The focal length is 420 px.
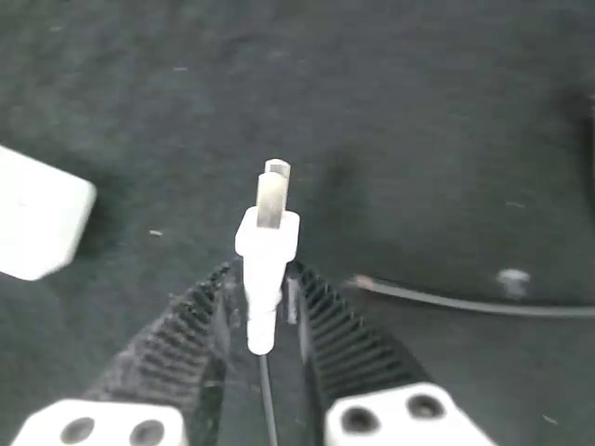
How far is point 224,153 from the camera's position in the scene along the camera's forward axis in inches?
5.28

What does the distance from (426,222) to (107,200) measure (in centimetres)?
10.5

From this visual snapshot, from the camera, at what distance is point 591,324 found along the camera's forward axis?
0.514 feet

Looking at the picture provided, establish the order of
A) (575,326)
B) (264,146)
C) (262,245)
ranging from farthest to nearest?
(575,326) > (264,146) > (262,245)

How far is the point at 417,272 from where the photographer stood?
0.148 meters

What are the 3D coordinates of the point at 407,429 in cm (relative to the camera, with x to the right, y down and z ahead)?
(1.9, 3.6, 7.1)

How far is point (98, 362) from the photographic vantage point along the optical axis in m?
0.149

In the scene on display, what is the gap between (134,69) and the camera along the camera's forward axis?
0.416ft

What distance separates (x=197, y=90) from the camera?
12.9cm

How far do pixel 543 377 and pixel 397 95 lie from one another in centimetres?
12.1

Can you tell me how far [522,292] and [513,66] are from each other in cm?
7.8

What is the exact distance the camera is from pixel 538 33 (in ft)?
0.432

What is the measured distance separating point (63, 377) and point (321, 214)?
10.7 centimetres

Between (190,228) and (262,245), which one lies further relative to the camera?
(190,228)

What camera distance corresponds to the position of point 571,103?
13.7 centimetres

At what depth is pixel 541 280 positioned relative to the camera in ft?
0.496

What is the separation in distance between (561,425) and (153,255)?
0.170m

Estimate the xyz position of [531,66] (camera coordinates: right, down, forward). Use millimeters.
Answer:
(75, -47, 134)

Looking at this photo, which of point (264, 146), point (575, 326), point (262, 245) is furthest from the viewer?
point (575, 326)

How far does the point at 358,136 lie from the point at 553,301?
95mm

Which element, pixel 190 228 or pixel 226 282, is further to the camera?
pixel 190 228

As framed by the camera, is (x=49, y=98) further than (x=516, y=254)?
No

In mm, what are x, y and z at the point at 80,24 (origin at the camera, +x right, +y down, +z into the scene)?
(-62, -56, 123)
